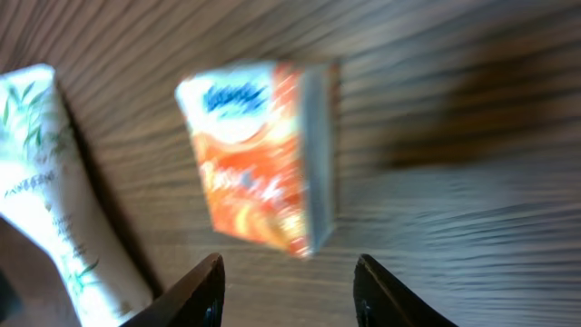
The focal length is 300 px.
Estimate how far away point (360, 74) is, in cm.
10.9
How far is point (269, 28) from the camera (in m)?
0.118
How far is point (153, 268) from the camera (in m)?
0.228
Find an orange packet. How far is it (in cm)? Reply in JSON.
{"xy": [255, 104], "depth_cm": 9.9}
